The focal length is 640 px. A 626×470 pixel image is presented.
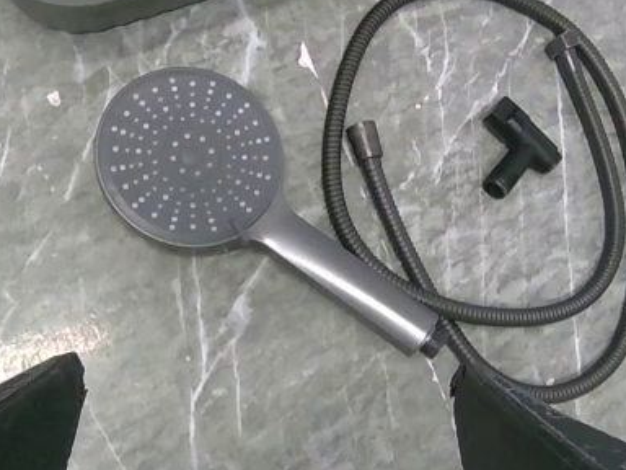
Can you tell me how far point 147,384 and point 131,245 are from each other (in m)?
0.089

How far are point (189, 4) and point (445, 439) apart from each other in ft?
1.150

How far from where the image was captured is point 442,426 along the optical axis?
1.427 ft

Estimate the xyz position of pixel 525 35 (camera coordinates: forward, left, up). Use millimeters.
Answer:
(540, -172, 161)

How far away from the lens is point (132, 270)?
0.404 metres

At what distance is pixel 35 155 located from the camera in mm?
406

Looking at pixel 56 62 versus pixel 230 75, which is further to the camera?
pixel 230 75

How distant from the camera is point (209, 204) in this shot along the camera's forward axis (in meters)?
0.402

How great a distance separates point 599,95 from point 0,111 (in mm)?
457

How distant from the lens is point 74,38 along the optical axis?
17.04 inches

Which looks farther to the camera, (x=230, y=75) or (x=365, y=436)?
(x=230, y=75)

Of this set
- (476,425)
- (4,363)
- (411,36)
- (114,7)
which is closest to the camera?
(476,425)

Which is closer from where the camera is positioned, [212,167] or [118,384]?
[118,384]

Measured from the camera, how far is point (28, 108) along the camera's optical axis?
41.2 centimetres

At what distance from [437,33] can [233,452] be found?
13.80 inches

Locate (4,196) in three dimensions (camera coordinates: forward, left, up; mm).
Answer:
(394, 192, 24)

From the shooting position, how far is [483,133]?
1.655 ft

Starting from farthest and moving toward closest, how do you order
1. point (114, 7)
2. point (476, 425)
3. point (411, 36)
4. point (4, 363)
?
point (411, 36)
point (114, 7)
point (4, 363)
point (476, 425)

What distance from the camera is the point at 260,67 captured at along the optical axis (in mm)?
465

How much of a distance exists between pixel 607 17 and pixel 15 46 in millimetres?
474

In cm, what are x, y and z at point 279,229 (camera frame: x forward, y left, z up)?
(41.3, 2.2, 0.3)

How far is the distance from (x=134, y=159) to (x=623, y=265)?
381 mm

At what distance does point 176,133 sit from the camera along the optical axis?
0.408 metres
